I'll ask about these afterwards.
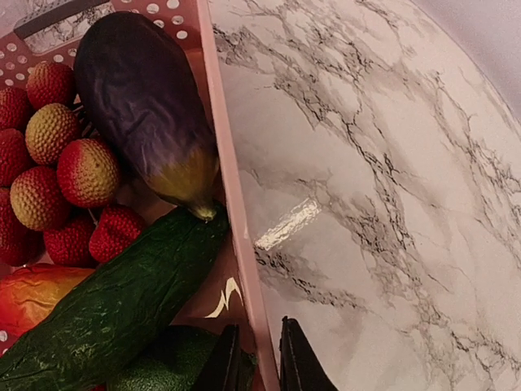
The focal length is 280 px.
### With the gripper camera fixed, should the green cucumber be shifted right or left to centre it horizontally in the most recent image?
right

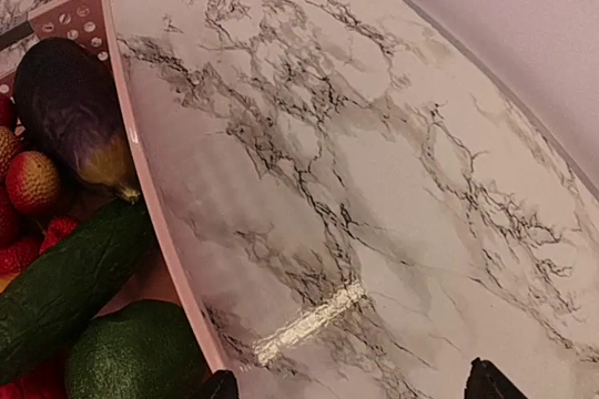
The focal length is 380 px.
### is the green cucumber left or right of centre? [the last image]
left

